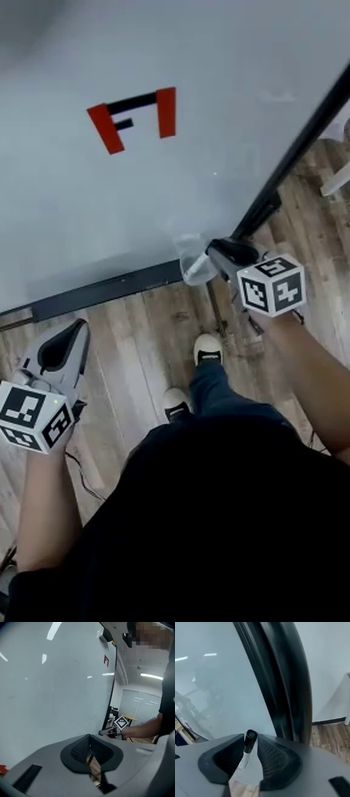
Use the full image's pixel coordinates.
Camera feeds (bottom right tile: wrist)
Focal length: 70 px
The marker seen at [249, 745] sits 11.2 centimetres from the camera.
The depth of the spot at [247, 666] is 6.3 centimetres.
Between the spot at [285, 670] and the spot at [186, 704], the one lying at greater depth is the spot at [186, 704].
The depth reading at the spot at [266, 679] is 6.2 centimetres.
